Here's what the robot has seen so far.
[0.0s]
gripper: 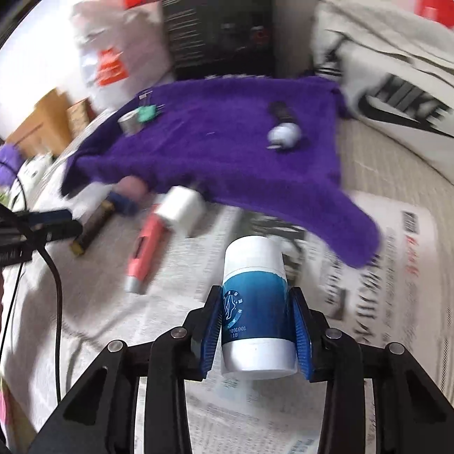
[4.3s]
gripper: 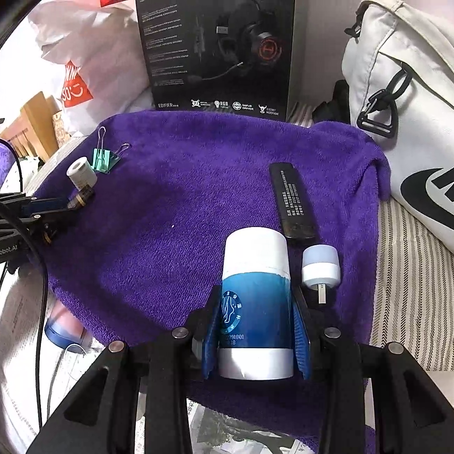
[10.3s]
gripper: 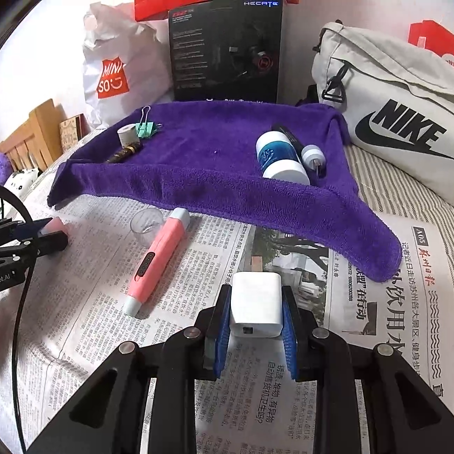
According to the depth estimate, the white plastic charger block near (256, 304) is 10.0 centimetres from the camera.
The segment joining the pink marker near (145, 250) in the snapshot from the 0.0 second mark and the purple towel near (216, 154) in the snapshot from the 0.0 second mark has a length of 12.2 centimetres.
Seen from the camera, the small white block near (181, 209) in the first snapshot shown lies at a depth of 14.8 centimetres.
